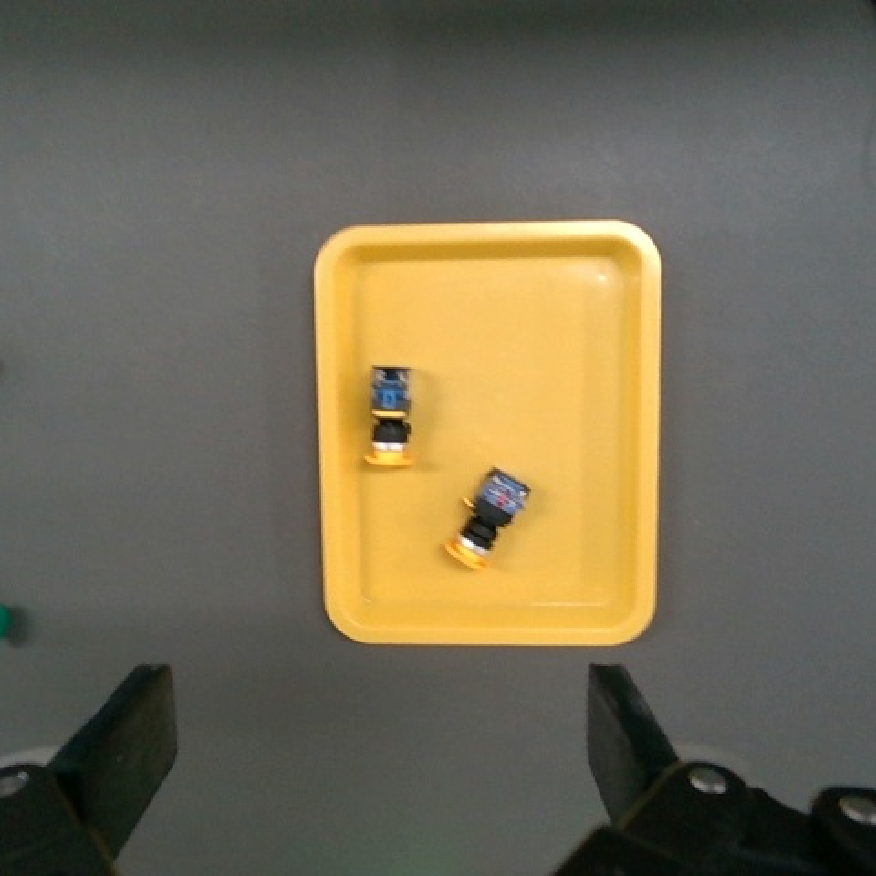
[request] Please check if the yellow tray's width goes beyond 500 mm.
[reply] nope
